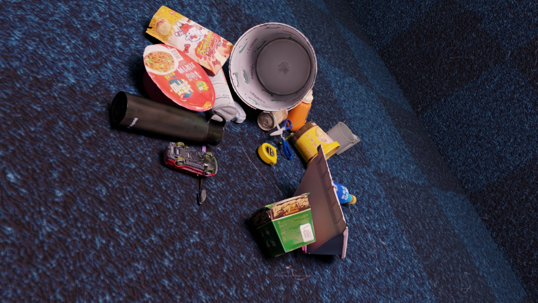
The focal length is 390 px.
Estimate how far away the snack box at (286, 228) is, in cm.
83.7
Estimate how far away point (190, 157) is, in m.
0.780
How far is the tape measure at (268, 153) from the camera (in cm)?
104.6
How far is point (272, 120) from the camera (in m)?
1.130
